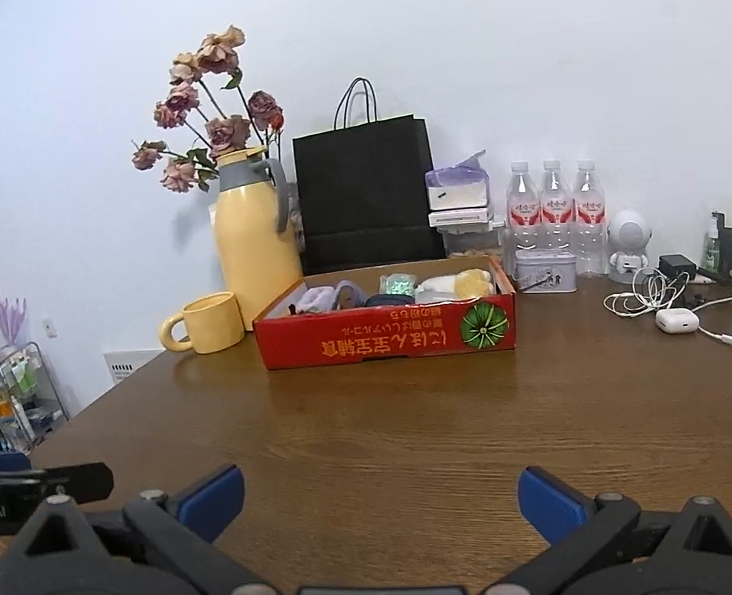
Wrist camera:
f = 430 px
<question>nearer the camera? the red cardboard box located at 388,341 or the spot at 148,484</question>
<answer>the spot at 148,484</answer>
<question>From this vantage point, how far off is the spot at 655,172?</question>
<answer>about 0.673 meters</answer>
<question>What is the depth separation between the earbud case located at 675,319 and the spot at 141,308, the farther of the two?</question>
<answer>about 0.761 meters</answer>
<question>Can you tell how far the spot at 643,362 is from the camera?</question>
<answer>about 0.415 meters</answer>
